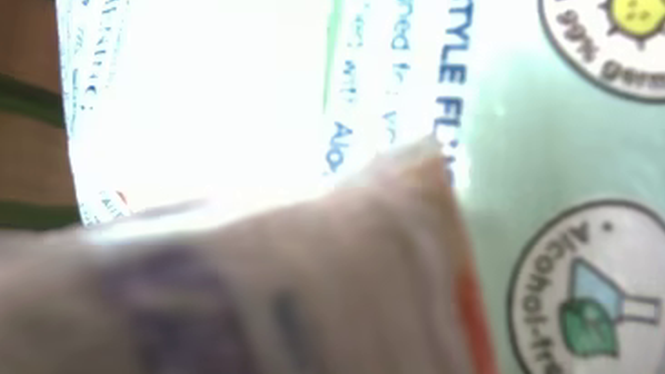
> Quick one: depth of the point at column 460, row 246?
81 mm
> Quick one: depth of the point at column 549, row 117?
84 mm
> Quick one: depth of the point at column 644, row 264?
81 mm
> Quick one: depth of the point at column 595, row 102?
83 mm
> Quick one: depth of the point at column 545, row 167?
84 mm
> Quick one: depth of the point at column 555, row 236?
83 mm
